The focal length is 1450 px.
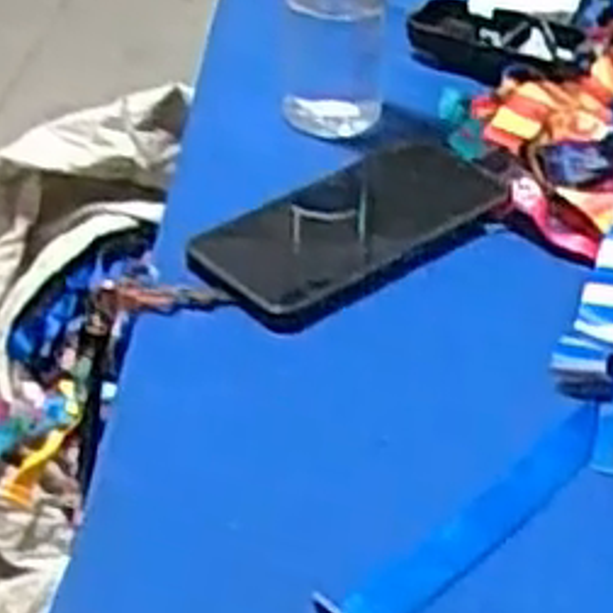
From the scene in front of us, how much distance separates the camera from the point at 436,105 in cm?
83.3

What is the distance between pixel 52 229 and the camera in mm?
1388

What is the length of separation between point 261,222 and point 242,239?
2.1 cm

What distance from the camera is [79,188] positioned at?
1.377 metres

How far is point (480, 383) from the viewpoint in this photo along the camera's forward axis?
2.145 feet

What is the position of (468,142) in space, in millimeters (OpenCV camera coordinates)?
(89, -90, 793)

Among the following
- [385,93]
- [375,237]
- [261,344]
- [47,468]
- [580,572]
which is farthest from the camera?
[47,468]

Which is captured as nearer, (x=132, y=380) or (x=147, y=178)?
(x=132, y=380)

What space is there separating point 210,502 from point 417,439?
90 millimetres

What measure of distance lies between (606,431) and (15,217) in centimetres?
87.8

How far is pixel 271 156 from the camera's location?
0.809 meters

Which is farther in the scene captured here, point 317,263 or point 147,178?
point 147,178

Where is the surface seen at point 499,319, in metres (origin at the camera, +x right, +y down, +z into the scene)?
(0.091, 0.006, 0.686)

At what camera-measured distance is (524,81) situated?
823mm

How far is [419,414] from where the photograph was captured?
0.640 meters

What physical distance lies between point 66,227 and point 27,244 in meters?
0.042

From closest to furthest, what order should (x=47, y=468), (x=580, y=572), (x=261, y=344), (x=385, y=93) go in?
(x=580, y=572) < (x=261, y=344) < (x=385, y=93) < (x=47, y=468)

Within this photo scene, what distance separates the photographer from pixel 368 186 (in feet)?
2.540

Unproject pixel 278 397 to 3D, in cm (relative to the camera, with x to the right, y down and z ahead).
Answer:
(-1.2, 4.0, 65.2)

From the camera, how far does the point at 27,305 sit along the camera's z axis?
1336mm

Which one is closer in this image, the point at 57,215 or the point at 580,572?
the point at 580,572

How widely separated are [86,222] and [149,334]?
725mm

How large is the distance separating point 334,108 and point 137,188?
22.80 inches
